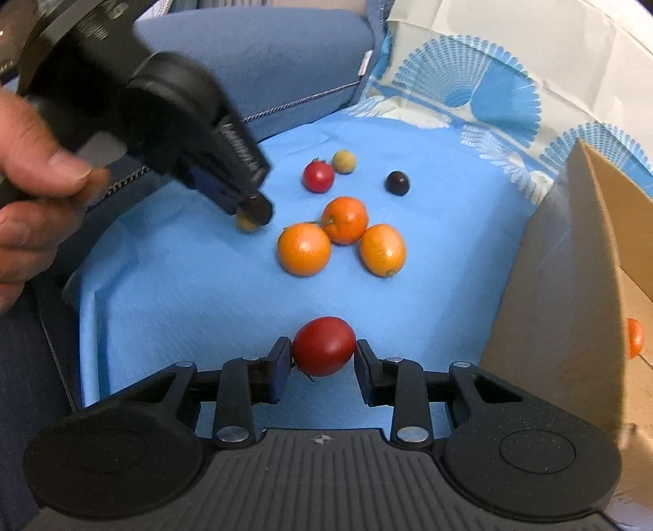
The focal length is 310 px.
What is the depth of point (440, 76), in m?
0.427
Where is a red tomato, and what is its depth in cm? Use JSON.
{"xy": [323, 346], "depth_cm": 13.0}
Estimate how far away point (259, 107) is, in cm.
31.9
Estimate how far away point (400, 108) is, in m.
0.482
